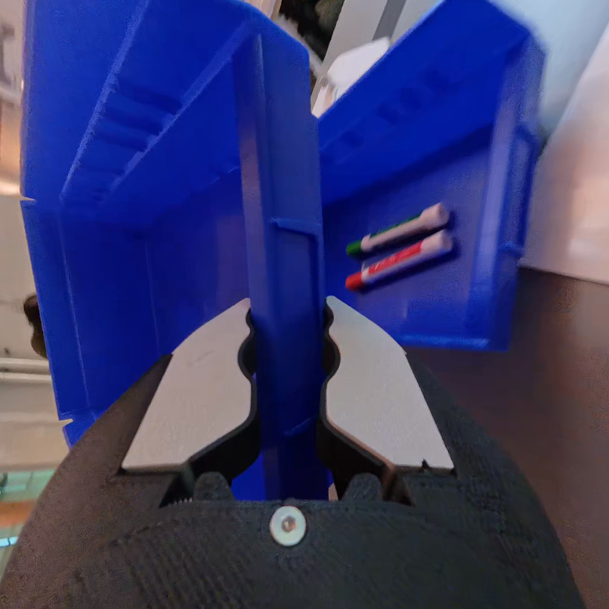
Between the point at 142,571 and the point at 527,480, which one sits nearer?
the point at 142,571

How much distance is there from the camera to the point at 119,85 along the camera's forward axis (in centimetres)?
13.8

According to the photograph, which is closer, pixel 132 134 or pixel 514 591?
pixel 514 591

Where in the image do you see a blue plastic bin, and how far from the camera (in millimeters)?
(165, 158), 198 millimeters

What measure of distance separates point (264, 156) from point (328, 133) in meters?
0.215

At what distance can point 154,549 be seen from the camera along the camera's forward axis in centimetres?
4.3

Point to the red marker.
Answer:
[400, 260]

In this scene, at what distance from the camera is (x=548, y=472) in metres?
0.187

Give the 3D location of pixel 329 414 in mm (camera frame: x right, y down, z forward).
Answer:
(6, 28, 73)

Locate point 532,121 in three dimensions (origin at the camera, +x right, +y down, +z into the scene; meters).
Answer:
(0.138, -0.110, 0.198)

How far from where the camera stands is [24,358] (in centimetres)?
406.8

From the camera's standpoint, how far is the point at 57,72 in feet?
0.437

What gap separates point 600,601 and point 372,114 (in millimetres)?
358

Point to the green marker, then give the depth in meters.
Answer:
(400, 228), 0.282 meters

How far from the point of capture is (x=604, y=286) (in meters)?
0.188

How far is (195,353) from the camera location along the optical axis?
0.091 meters

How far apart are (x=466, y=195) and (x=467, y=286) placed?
0.252ft

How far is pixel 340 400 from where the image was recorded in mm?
77

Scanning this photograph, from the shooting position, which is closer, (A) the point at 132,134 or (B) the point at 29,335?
(A) the point at 132,134

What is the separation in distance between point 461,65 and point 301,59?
171mm
